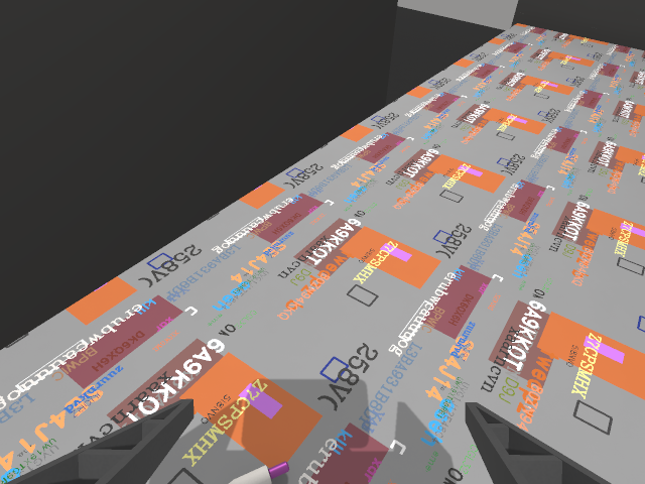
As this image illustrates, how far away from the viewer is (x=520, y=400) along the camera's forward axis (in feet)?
0.914

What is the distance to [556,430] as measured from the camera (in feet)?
0.866

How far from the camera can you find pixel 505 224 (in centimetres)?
41.8

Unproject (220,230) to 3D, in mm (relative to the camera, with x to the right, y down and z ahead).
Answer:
(-90, -10, 402)

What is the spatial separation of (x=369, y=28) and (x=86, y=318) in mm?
997

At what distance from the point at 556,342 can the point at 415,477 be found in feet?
0.489

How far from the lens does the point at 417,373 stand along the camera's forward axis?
29.3cm

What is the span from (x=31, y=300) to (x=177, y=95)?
37.1 centimetres

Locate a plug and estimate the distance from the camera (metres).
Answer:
(262, 475), 0.235 metres

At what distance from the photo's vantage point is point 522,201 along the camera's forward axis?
44.9 cm

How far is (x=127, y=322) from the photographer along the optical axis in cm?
32.3

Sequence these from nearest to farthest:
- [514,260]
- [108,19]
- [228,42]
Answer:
1. [514,260]
2. [108,19]
3. [228,42]

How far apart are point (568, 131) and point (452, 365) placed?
0.434 m

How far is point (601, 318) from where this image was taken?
1.088ft

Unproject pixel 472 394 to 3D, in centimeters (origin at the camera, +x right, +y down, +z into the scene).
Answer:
(9.6, 9.8, 28.2)

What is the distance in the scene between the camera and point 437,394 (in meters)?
0.281

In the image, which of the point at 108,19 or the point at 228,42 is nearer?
the point at 108,19
